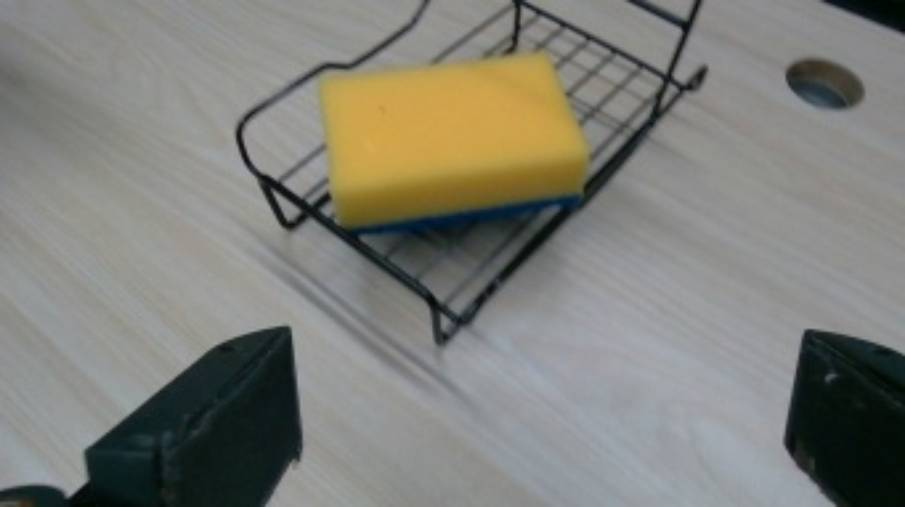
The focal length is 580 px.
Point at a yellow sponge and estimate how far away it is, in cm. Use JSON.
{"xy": [455, 136], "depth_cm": 24.3}
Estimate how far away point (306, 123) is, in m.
0.338
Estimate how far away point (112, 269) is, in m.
0.286
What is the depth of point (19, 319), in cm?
27.1
